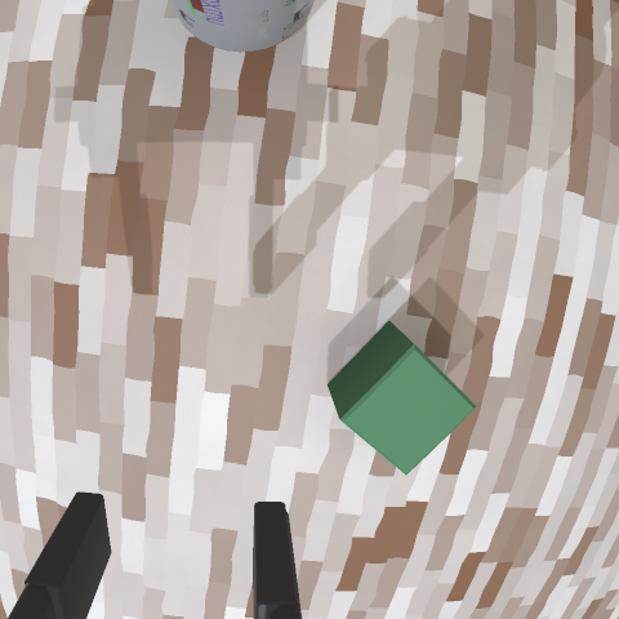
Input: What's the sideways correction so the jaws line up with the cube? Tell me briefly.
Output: Roughly 8.0 cm to the right for the cube.
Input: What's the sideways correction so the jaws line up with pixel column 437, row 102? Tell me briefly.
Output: Roughly 10.9 cm to the right for pixel column 437, row 102.
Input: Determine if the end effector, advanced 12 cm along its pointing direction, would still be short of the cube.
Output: No
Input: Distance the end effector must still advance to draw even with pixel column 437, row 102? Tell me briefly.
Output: Something like 10.6 cm.
